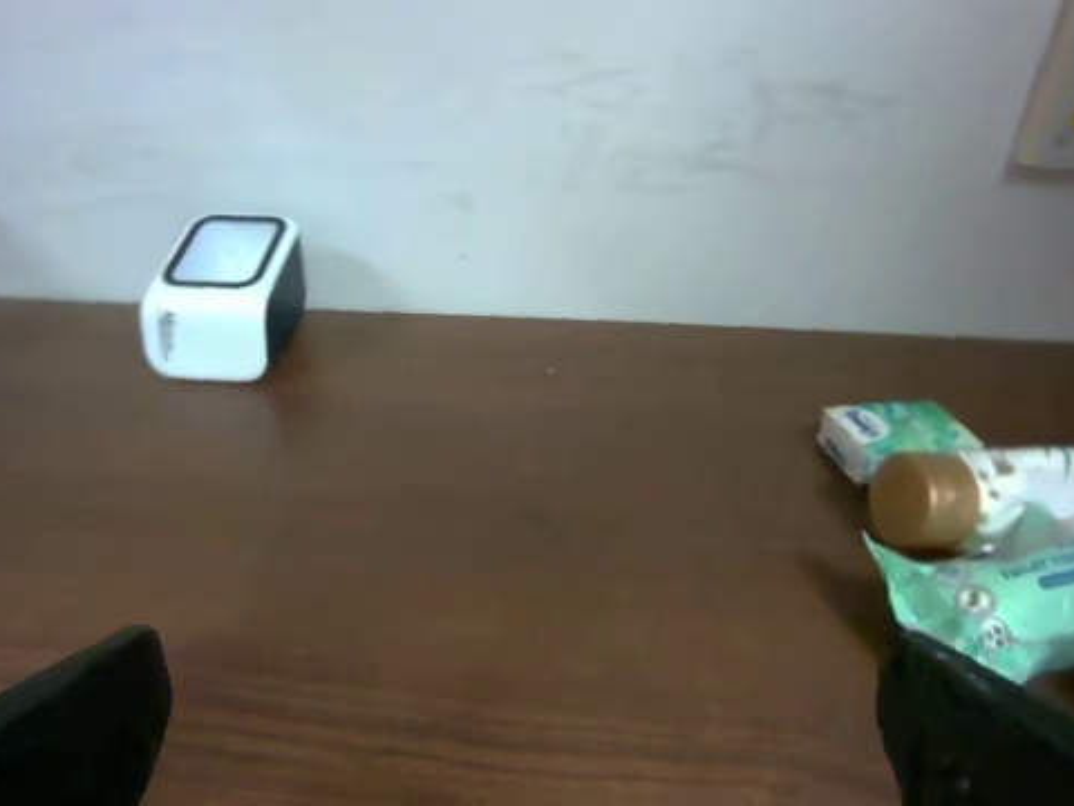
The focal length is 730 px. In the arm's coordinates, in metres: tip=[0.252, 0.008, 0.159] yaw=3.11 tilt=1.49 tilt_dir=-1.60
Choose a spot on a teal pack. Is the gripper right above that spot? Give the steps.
Teal pack: pixel (1021, 587)
Going straight down, the gripper lands: below the image
Error right in the image ≈ 0.197 m
Error up in the image ≈ 0.148 m
Image right, in the arm's axes = (cos(yaw), sin(yaw)) = (cos(3.11), sin(3.11)) = (-1.000, 0.032)
Image up, in the arm's axes = (-sin(yaw), cos(yaw)) = (-0.032, -1.000)
Move = error right × image right + error up × image up = 0.197 × (-1.000, 0.032) + 0.148 × (-0.032, -1.000) = (-0.202, -0.142) m
Goal = tip + move = (0.252, 0.008) + (-0.202, -0.142) = (0.050, -0.134) m
Length of the move = √((-0.202)² + (-0.142)²) = 0.247 m
Lined up (within 0.02 m)? 0.247 ≥ 0.02, so no
